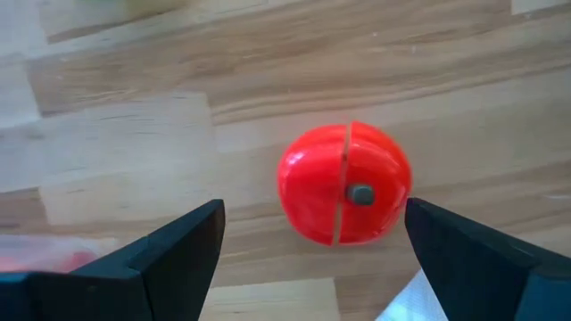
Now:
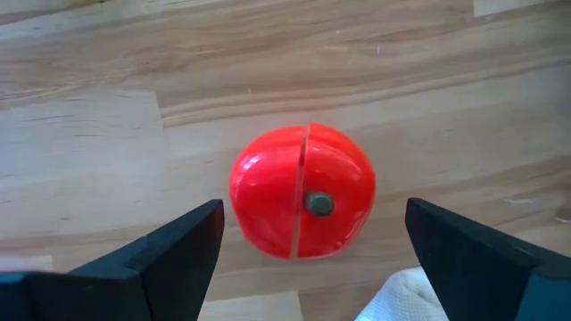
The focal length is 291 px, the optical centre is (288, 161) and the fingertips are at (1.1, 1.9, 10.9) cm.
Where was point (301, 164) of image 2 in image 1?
[344, 159]
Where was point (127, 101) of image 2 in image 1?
[181, 102]
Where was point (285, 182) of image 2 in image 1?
[328, 174]
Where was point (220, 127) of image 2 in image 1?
[265, 125]
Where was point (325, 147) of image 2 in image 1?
[365, 143]
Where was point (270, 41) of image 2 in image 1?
[312, 45]
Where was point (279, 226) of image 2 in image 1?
[322, 214]
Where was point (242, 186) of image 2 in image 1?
[289, 179]
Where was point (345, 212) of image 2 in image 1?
[385, 202]
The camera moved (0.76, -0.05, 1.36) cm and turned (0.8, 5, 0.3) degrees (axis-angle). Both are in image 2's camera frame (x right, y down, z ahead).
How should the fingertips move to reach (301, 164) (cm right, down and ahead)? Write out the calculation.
Same point in image 1: (344, 159)
Lens distortion: small
With the camera's turn undone = (344, 159) rotated by (-0.8, -5, -0.3) degrees = (318, 163)
Parallax in x = 318 - 301 = 17 px
Pixels from centre = 318 - 288 = 30 px
Depth = (focal length * move right - pixels from centre * move ahead) / parallax = (291 * 0.76 - 30 * 1.36) / 17 = (221.16 - 40.8) / 17 = 180.36 / 17 = 10.6 cm
Right of the camera = (x - centre x) * depth / focal length = (301 - 288) * 10.6 / 291 = 0.5 cm
Down from the camera = (y - centre y) * depth / focal length = (164 - 161) * 10.6 / 291 = 0.1 cm
Offset = (right, down, depth) - fingertips = (0.5, 0.1, 10.6) - (1.1, 1.9, 10.9) = (-0.6, -1.8, -0.3) cm
Would closing now pinch that exact spot? maybe
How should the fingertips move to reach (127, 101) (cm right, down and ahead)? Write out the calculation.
Same point in image 1: (181, 102)
Lens distortion: small
With the camera's turn undone = (181, 102) rotated by (-0.8, -5, -0.3) degrees = (151, 105)
Parallax in x = 151 - 127 = 24 px
Pixels from centre = 151 - 288 = -137 px
Depth = (focal length * move right - pixels from centre * move ahead) / parallax = (291 * 0.76 - (-137) * 1.36) / 24 = (221.16 - (-186.32)) / 24 = 407.48 / 24 = 17.0 cm
Right of the camera ~ -9.6 cm
Down from the camera ~ -3.6 cm
Offset = (right, down, depth) - fingertips = (-9.6, -3.6, 17.0) - (1.1, 1.9, 10.9) = (-10.7, -5.5, 6.1) cm
Would closing now pinch that exact spot? no
